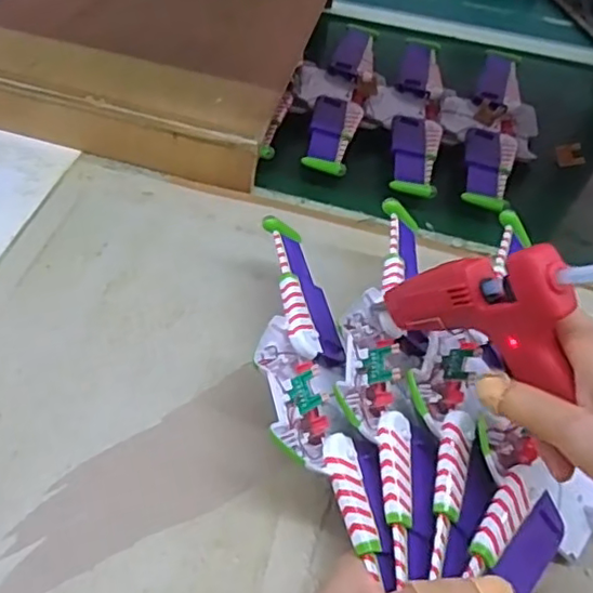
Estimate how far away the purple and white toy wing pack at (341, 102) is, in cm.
72.2
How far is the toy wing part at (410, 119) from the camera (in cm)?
70.9
